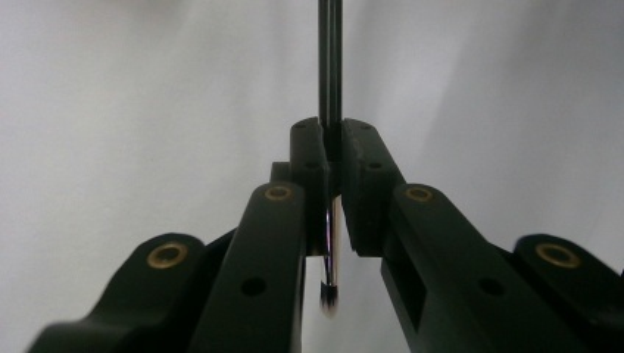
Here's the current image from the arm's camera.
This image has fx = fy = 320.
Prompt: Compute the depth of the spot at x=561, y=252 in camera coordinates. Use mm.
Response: ~63mm

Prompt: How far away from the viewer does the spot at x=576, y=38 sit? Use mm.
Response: ~157mm

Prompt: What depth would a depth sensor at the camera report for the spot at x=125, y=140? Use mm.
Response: ~166mm

